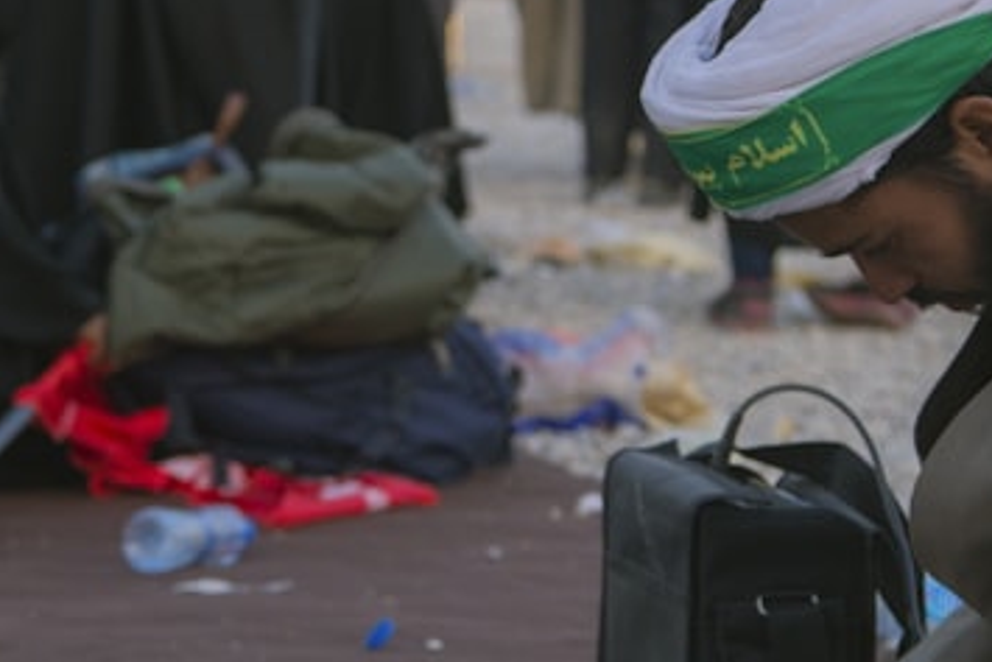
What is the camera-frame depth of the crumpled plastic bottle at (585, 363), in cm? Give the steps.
Edges: (493, 345), (660, 324)
Physical size parallel to the image plane ≈ 32.9 cm
Apparent size = √((660 − 493)² + (345 − 324)²) = 168 px
Focal length ≈ 3360 px
Distance from the camera = focal length × physical size ÷ apparent size = 3360 × 32.9 ÷ 168 = 658.0 cm
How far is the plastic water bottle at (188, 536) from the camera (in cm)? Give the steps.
Edges: (120, 539), (254, 539)
Physical size parallel to the image plane ≈ 20.7 cm
Apparent size = 254 − 120 = 134 px
Distance from the camera = focal length × physical size ÷ apparent size = 3360 × 20.7 ÷ 134 = 519.0 cm
